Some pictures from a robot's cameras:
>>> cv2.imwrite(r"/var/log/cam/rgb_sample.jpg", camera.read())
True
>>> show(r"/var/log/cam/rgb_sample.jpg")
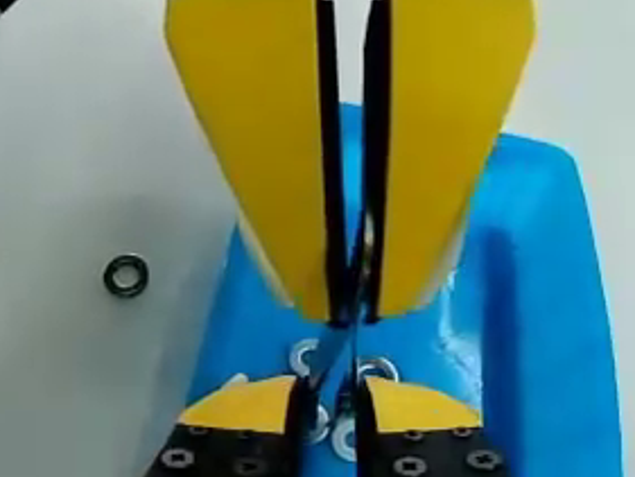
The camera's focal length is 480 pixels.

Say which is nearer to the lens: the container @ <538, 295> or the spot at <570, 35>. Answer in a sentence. Of the two, the container @ <538, 295> and the spot at <570, 35>, the one nearest the camera is the container @ <538, 295>.
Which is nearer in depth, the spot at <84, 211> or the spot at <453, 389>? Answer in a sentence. Between the spot at <84, 211> and the spot at <453, 389>, the one closer to the camera is the spot at <453, 389>.
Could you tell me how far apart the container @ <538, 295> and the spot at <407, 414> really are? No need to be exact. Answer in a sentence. The spot at <407, 414> lies at a distance from the container @ <538, 295> of about 105 mm.
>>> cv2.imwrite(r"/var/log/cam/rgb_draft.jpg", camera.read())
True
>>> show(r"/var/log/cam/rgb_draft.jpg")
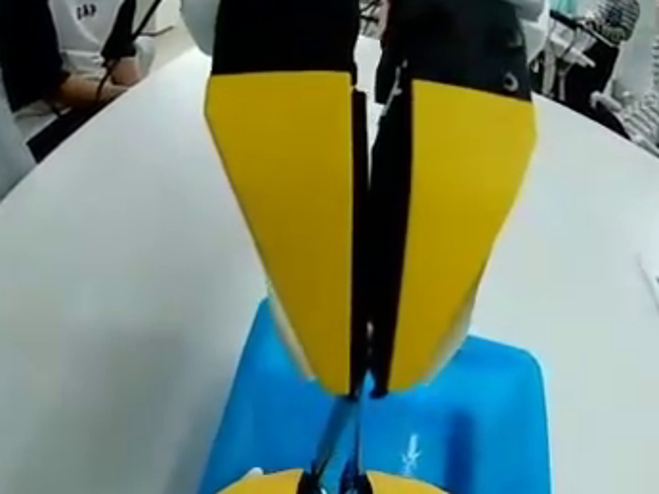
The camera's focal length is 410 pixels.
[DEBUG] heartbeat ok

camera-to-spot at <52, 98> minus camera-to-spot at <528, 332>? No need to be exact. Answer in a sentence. The extra depth of the spot at <52, 98> over the spot at <528, 332> is 451 mm.
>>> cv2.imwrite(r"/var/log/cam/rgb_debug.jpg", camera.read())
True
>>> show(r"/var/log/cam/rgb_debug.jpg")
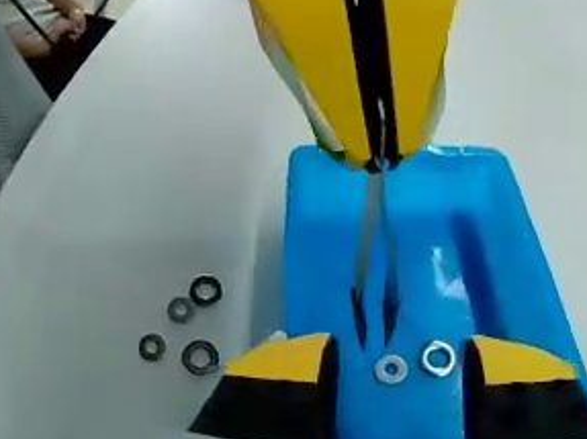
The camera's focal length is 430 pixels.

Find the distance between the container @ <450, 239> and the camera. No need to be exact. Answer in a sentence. From where the picture was taken, the container @ <450, 239> is about 248 mm away.
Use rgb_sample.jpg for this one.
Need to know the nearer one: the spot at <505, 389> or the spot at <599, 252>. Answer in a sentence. Checking the spot at <505, 389> against the spot at <599, 252>, the one with less depth is the spot at <505, 389>.
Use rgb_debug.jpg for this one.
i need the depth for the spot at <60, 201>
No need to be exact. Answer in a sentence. The camera depth at the spot at <60, 201> is 282 mm.
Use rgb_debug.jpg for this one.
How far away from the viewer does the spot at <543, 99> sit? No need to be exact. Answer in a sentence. The spot at <543, 99> is at a depth of 338 mm.
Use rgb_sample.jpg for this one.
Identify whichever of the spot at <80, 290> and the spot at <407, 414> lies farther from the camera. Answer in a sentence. Between the spot at <80, 290> and the spot at <407, 414>, the object deeper in the scene is the spot at <80, 290>.
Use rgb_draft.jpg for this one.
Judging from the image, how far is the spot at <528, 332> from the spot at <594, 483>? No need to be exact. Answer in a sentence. From the spot at <528, 332> to the spot at <594, 483> it is 107 mm.
